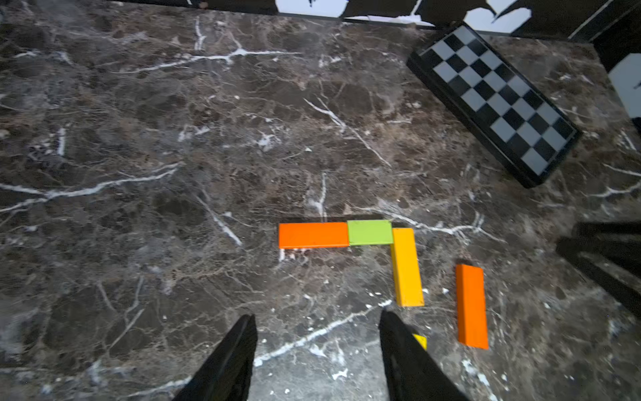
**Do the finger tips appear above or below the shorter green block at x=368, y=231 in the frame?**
below

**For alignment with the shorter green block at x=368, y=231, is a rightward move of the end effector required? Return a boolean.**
true

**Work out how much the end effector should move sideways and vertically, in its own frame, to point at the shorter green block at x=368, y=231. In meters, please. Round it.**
0.07 meters to the right, then 0.09 meters down

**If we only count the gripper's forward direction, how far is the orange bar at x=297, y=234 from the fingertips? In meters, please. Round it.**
0.17 meters

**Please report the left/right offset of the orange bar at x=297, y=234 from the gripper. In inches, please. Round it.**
1 inch to the left

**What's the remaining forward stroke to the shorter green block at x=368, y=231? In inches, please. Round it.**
7 inches

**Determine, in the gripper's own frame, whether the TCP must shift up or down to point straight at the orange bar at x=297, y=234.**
down

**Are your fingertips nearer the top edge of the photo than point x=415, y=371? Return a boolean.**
true

